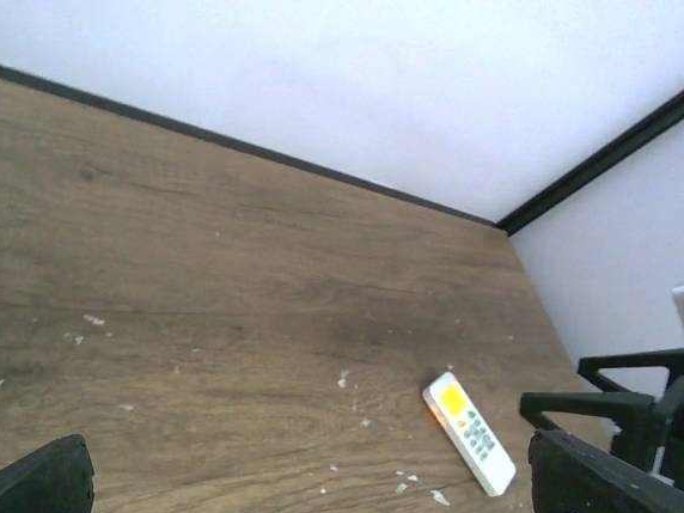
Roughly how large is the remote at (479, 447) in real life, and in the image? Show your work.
Actual span ≈ 13.3 cm
Opposite edges: (435, 381), (506, 488)
Apparent span = sqrt((506 - 435)^2 + (488 - 381)^2) = 128 px
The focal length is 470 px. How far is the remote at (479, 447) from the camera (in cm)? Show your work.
Distance from the camera = focal length * actual span / apparent span = 470 * 13.3 / 128 = 48.8 cm
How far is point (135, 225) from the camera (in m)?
0.417
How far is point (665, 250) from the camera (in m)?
0.714
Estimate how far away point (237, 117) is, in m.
0.559
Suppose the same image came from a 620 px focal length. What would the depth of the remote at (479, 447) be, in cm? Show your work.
Distance from the camera = focal length * actual span / apparent span = 620 * 13.3 / 128 = 64.4 cm
